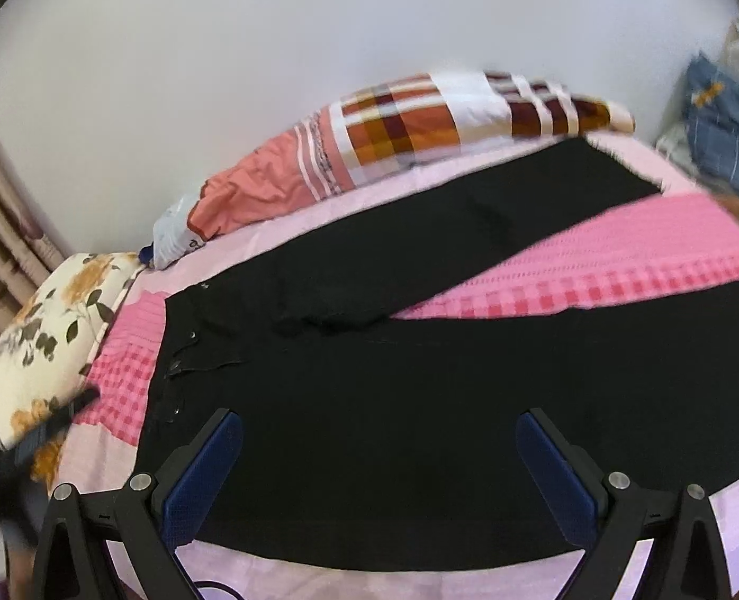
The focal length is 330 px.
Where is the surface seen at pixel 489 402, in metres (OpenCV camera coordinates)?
(0.092, 0.078, 0.229)

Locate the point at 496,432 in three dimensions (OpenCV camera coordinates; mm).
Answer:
(93, 96, 212)

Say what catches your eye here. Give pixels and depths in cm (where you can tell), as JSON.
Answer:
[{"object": "rolled patchwork blanket", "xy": [408, 132], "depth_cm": 47.3}, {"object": "floral pillow", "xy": [53, 349]}]

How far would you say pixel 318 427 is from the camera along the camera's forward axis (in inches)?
10.27

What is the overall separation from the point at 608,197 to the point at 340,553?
1.622 feet

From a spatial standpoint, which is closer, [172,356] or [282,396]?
[282,396]

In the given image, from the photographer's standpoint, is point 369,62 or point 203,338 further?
point 369,62

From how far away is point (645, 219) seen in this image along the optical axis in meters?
0.291

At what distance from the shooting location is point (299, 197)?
550 mm

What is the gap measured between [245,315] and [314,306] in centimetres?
9.9

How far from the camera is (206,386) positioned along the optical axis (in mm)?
328

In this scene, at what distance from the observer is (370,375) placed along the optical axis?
0.276 m

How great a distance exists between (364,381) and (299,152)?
43.3cm

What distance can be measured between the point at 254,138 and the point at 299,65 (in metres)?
0.192

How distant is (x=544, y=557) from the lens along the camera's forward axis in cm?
14.1

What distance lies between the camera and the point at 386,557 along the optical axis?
0.576 ft

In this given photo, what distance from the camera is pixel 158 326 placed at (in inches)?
19.57

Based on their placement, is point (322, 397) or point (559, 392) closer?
point (559, 392)
